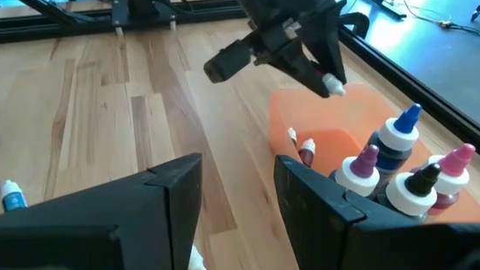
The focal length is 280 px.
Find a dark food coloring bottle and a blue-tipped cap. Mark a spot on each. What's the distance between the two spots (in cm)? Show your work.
Dark food coloring bottle: at (406, 196), depth ≈ 19.1 cm
Blue-tipped cap: at (405, 124), depth ≈ 22.8 cm
Difference across the image ≈ 5.4 cm
Depth difference = 22.8 - 19.1 = 3.7 cm
Distance = sqrt(difference across the image^2 + depth difference^2) = sqrt(5.4^2 + 3.7^2) = 6.5 cm
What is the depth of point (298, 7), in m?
0.212
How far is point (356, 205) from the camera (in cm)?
6.6
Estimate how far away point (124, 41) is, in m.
0.535
